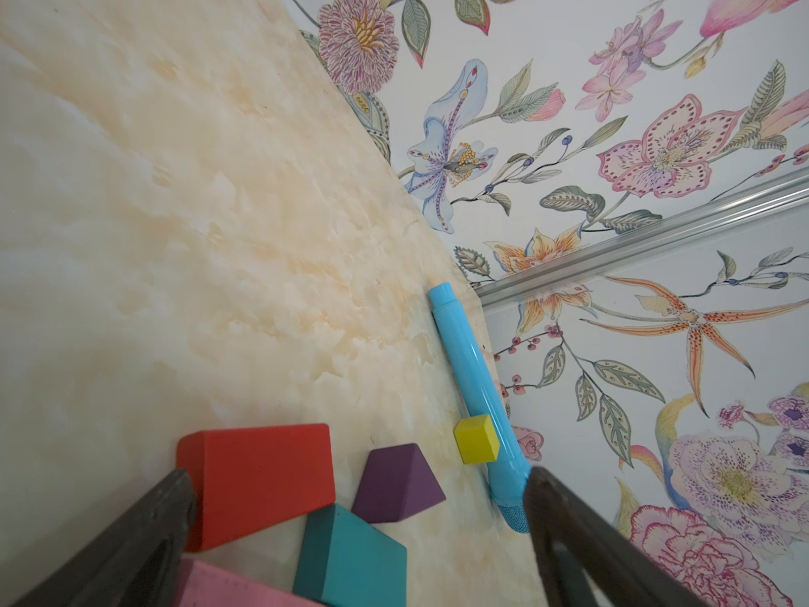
Q1. Is the light-blue toy microphone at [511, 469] on the gripper's right or left side?
A1. right

Q2. What is the lateral distance, with direction, from the gripper tips to the small yellow block? Give it in centimetres. Roughly is fine. Just the number. Count left as positive.
A2. -10

Q3. find the forward offset of the small yellow block from the fingertips along the tool axis
Give it in centimetres. Roughly is fine. Just the number.
A3. 16

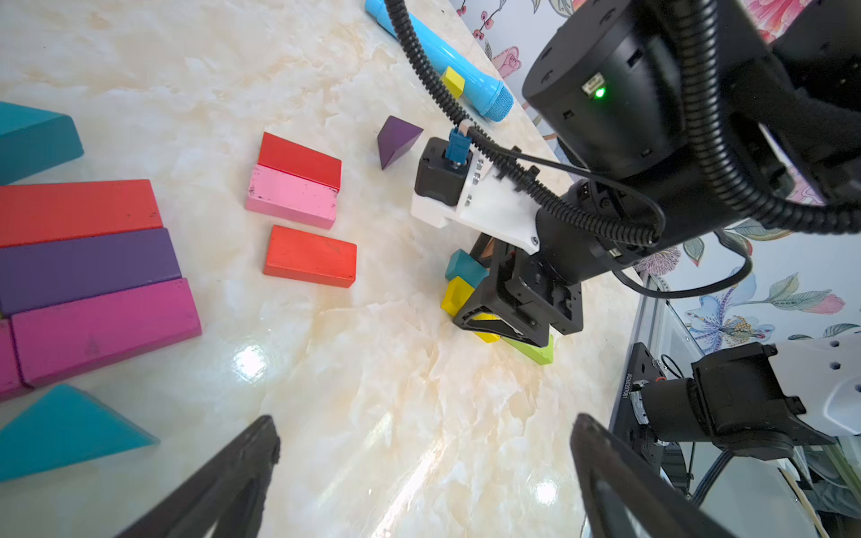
Q4. Is the pink brick at [288, 197] on the gripper's right or left side?
A4. left

Q5. What is the lateral distance, with direction, from the gripper tips to the small yellow block at [458, 292]? Give it in centimetres. Roughly is fine. Just the number. Count left as positive.
A5. -3

Q6. find the forward offset of the small yellow block at [458, 292] from the fingertips along the tool axis
Give it in centimetres. Roughly is fine. Just the number.
A6. 17

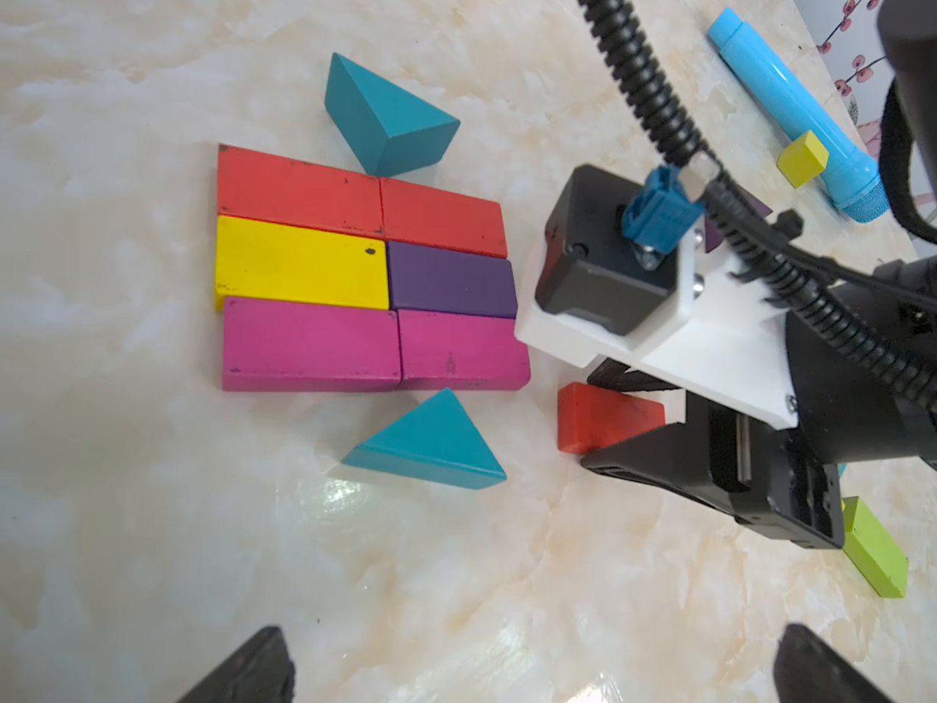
Q7. Is the pink brick at [293, 346] on the gripper's right or left side?
A7. left

Q8. What is the lateral distance, with direction, from the gripper tips to the slab at [451, 281]? Give it in centimetres. Roughly is fine. Just the number. Count left as positive.
A8. 4

Q9. find the forward offset of the pink brick at [293, 346] from the fingertips along the tool axis
Give it in centimetres. Roughly is fine. Just the number.
A9. 10

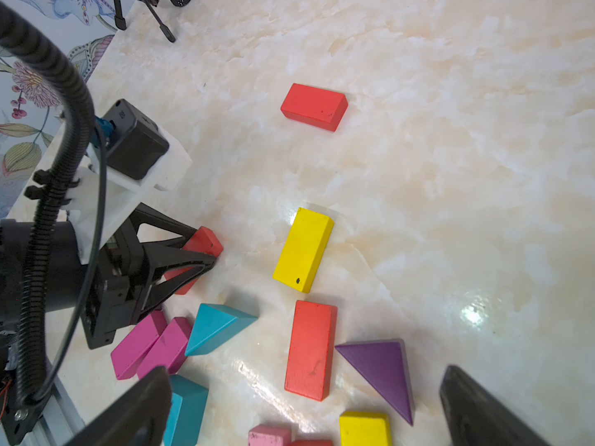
Q10. find the forward offset of the yellow brick at [309, 233] from the fingertips along the tool axis
Give it in centimetres. Roughly is fine. Just the number.
A10. 14

